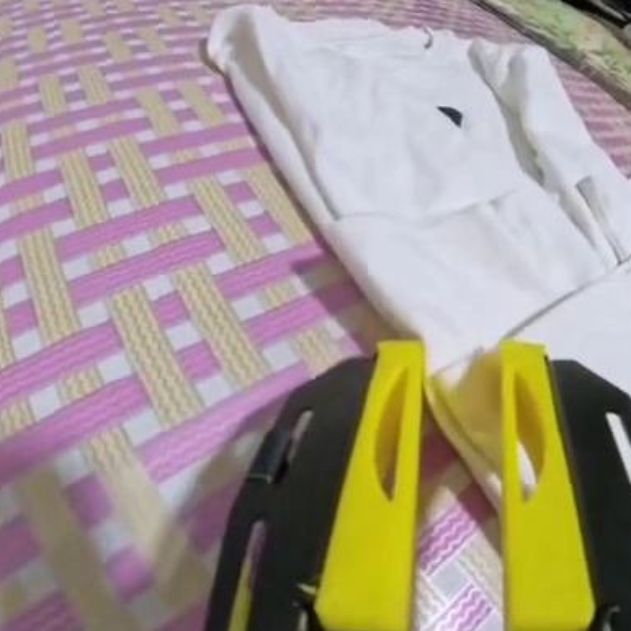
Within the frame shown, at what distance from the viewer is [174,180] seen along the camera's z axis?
8.93 inches

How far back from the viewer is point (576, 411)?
84 mm

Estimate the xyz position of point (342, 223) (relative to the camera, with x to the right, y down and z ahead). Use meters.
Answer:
(0.011, -0.040, 0.201)

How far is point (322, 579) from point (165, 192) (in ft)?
0.648

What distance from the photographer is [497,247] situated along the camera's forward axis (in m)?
0.205

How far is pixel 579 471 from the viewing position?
0.233 ft

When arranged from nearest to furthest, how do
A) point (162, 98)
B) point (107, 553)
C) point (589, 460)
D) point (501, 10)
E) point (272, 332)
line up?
point (589, 460) → point (107, 553) → point (272, 332) → point (162, 98) → point (501, 10)

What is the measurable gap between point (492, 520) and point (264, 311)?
12.0 centimetres

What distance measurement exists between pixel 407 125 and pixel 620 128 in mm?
364

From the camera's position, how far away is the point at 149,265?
194 mm

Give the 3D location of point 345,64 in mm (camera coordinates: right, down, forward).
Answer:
(10, -154, 266)

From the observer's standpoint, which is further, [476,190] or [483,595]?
[476,190]

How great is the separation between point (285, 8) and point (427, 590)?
0.477 m

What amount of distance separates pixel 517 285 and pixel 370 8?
41.5cm

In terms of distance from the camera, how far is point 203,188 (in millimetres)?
226

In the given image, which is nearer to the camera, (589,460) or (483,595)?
(589,460)

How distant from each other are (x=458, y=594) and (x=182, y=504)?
0.096 meters

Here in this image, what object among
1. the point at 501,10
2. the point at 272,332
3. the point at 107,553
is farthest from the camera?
the point at 501,10

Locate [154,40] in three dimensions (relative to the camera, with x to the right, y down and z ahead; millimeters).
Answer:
(-135, -202, 318)

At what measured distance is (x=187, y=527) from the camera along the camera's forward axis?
0.450 ft

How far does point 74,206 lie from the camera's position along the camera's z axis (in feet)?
0.680

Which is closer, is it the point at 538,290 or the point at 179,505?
the point at 179,505

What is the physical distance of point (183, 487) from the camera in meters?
0.144
